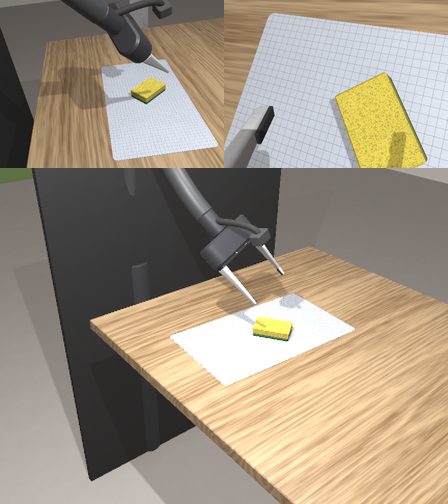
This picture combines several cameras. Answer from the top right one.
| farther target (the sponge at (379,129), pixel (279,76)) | pixel (279,76) |
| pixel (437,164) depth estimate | 229 mm |
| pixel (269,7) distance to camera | 353 mm |
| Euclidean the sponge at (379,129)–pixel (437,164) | 62 mm |
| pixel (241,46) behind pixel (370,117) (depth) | 120 mm |
